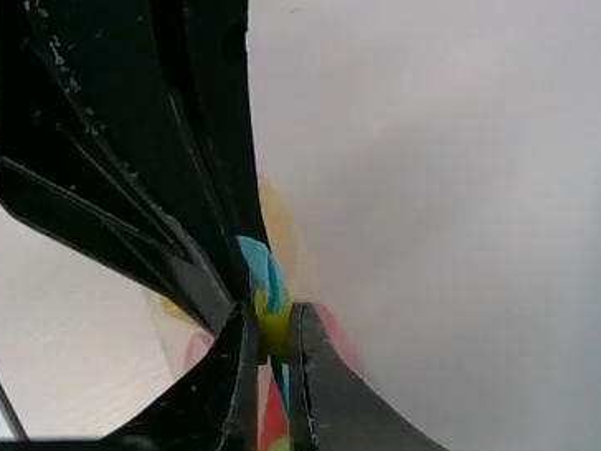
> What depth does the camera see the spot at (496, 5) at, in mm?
I'd estimate 436mm.
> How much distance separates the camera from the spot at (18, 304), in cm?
I'd estimate 38.1cm.
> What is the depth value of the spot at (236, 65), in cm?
The depth is 13.4cm.
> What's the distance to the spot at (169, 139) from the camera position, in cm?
Somewhere near 12.6cm.
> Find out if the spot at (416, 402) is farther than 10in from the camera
yes
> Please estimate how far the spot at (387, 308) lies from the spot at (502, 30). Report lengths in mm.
203mm
